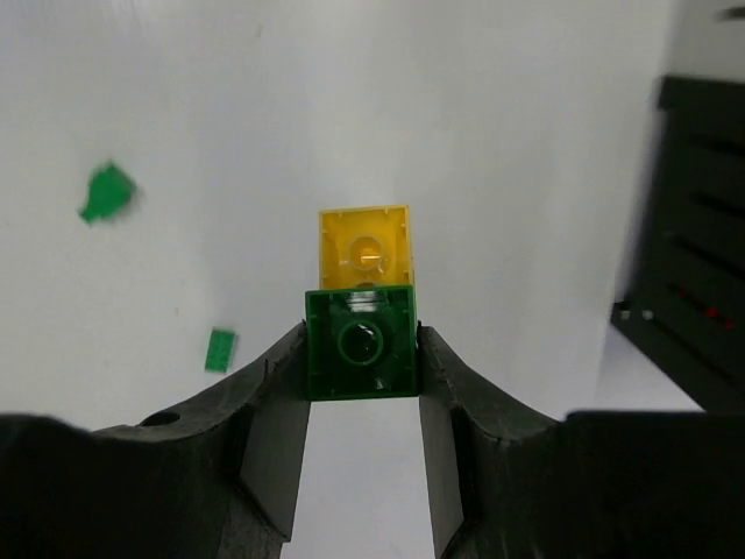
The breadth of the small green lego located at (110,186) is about 2.1 centimetres.
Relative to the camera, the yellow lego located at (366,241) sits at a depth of 15.6 centimetres.
